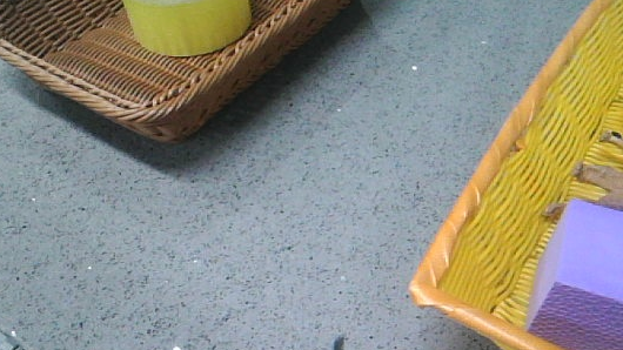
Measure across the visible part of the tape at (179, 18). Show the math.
Real size ~ 10.4 cm
Edges: (129, 18), (250, 18)
Apparent size = 250 - 129 = 121 px
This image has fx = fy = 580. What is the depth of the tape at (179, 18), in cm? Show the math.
Distance from the camera = focal length * real size / apparent size = 580 * 10.4 / 121 = 49.9 cm
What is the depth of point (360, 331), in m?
0.353
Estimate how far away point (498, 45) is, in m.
0.524
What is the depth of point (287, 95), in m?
0.495
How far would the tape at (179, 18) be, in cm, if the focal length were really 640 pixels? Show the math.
Distance from the camera = focal length * real size / apparent size = 640 * 10.4 / 121 = 55.0 cm
